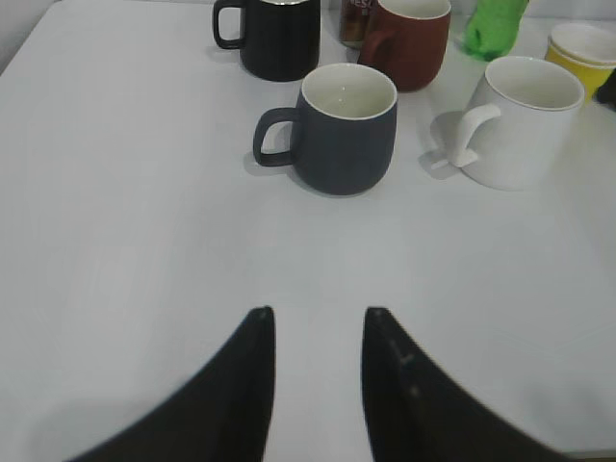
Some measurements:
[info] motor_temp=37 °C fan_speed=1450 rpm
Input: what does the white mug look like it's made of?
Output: ceramic, it seems
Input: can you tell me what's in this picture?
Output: a few mugs in dark, brownish-red and white colors sit on a white tabletop with some green and yellow items near the back, and two dark gripper fingers poke in from the bottom.
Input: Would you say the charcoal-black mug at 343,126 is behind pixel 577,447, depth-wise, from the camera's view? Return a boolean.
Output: True
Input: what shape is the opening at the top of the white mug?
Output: round
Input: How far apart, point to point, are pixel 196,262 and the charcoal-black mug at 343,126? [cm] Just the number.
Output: 14.8
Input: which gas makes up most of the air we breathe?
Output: nitrogen
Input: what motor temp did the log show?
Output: the log showed a motor temp of 37 °c.
